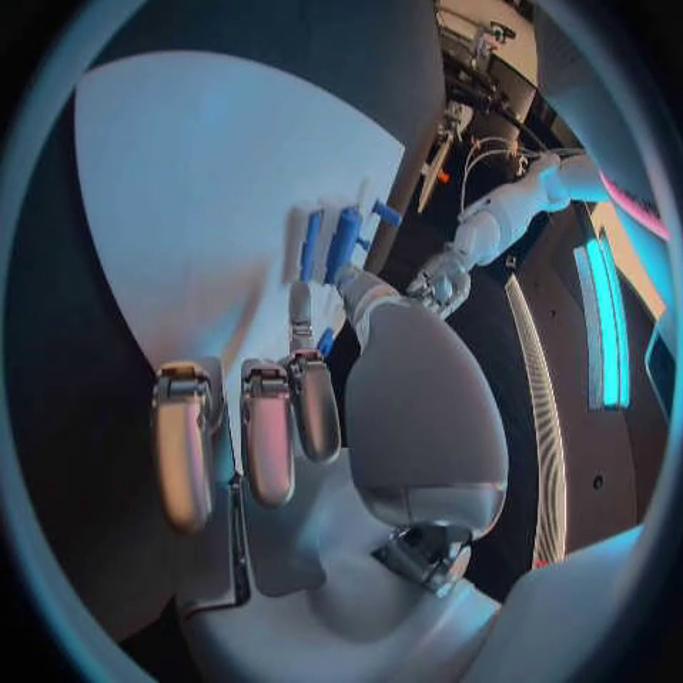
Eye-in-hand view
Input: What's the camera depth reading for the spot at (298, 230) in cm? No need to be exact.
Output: Measured from the camera, the spot at (298, 230) is 13 cm away.
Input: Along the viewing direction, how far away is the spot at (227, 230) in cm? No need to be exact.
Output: From the lens, the spot at (227, 230) is about 8 cm away.
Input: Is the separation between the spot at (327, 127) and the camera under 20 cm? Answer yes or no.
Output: yes
